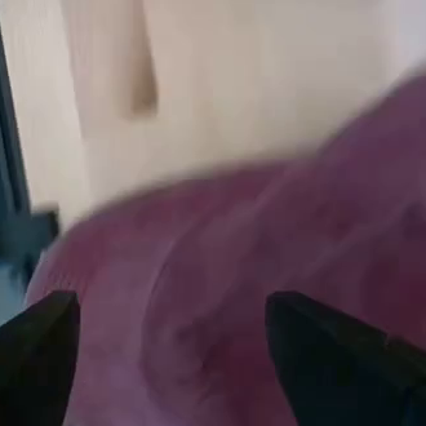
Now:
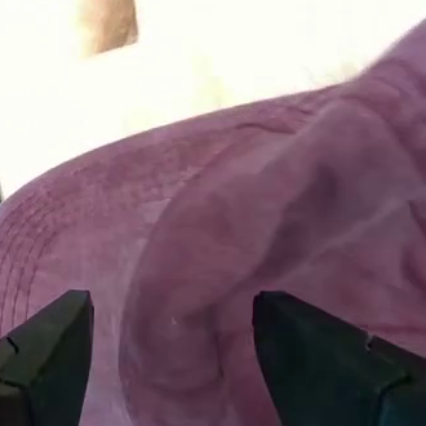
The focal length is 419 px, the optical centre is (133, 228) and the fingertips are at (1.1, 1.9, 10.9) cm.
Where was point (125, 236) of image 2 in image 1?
[148, 263]
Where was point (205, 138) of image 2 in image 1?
[204, 197]
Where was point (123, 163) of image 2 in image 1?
[146, 211]
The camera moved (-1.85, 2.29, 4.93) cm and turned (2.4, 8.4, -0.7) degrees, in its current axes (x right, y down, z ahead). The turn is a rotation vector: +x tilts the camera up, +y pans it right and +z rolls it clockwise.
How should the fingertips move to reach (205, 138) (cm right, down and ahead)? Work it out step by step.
Match in image 1: (204, 197)
Lens distortion: small
With the camera's turn undone = (204, 197) rotated by (-2.4, -8.4, 0.7) degrees = (142, 215)
Shift in y = 215 - 138 = 77 px
Pixels from centre = 215 - 228 = -13 px
Depth = (focal length · move down - pixels from centre · move ahead) / shift = (419 · 2.29 - (-13) · 4.93) / 77 = (959.51 - (-64.09)) / 77 = 1023.6 / 77 = 13.3 cm
Right of the camera = (x - centre x) · depth / focal length = (205 - 133) · 13.3 / 419 = 2.3 cm
Down from the camera = (y - centre y) · depth / focal length = (138 - 228) · 13.3 / 419 = -2.9 cm
Offset = (right, down, depth) - fingertips = (2.3, -2.9, 13.3) - (1.1, 1.9, 10.9) = (1.2, -4.8, 2.4) cm
Between the fingers? no
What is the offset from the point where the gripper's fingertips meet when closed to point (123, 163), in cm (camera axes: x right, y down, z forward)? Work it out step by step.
Match in image 1: (146, 211)
Lens distortion: small
With the camera's turn undone = (146, 211) rotated by (-2.4, -8.4, 0.7) degrees = (84, 228)
Shift in y = 228 - 163 = 65 px
Pixels from centre = 228 - 228 = 0 px
Depth = (focal length · move down - pixels from centre · move ahead) / shift = (419 · 2.29 - 0 · 4.93) / 65 = (959.51 - 0) / 65 = 959.51 / 65 = 14.8 cm
Right of the camera = (x - centre x) · depth / focal length = (123 - 133) · 14.8 / 419 = -0.4 cm
Down from the camera = (y - centre y) · depth / focal length = (163 - 228) · 14.8 / 419 = -2.3 cm
Offset = (right, down, depth) - fingertips = (-0.4, -2.3, 14.8) - (1.1, 1.9, 10.9) = (-1.5, -4.2, 3.9) cm
Between the fingers? no
